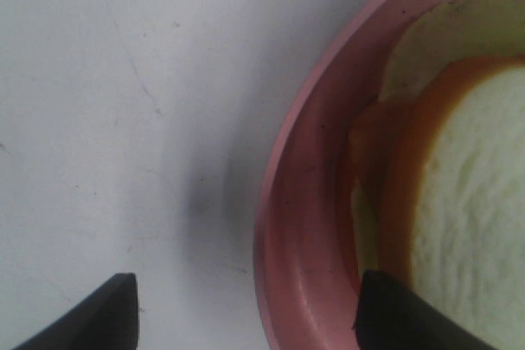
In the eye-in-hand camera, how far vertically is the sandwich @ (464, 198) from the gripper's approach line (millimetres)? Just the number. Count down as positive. -27
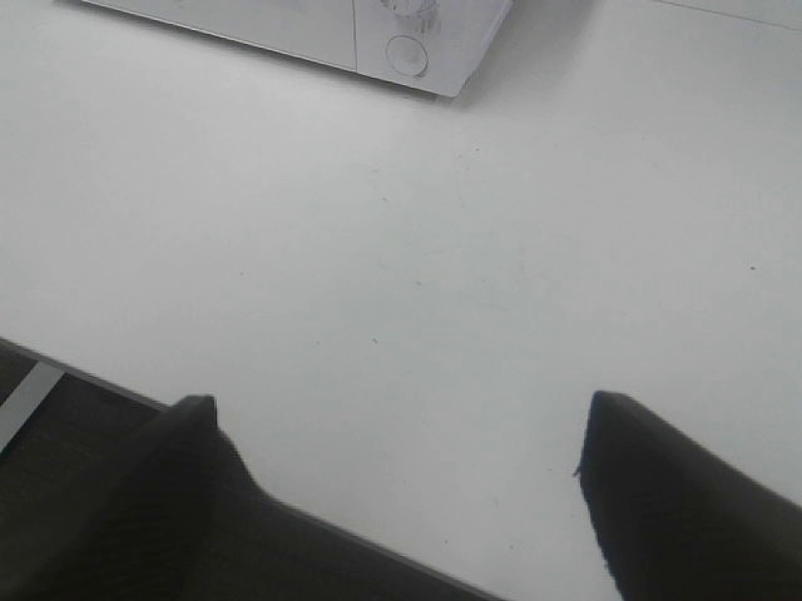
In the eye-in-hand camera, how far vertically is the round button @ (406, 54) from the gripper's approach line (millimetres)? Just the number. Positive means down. -59
